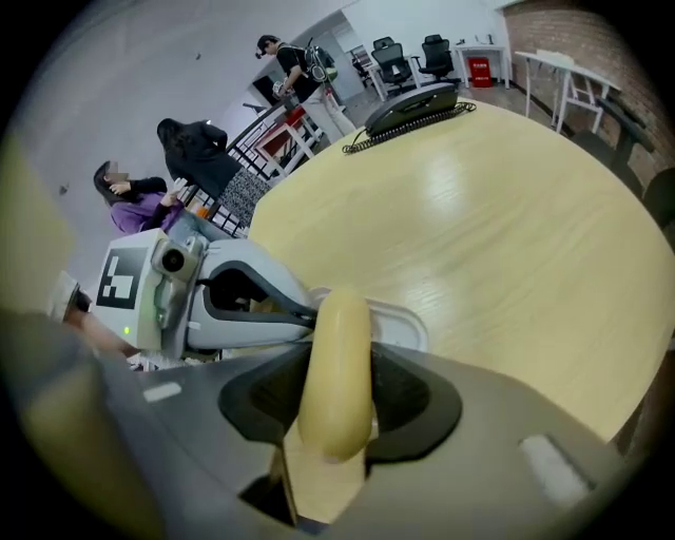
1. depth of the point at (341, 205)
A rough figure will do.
0.22 m
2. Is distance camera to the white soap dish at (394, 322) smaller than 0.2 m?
yep
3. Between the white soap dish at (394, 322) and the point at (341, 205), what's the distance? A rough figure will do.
0.17 m
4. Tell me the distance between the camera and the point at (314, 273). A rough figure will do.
0.18 m
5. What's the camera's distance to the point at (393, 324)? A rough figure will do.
0.12 m
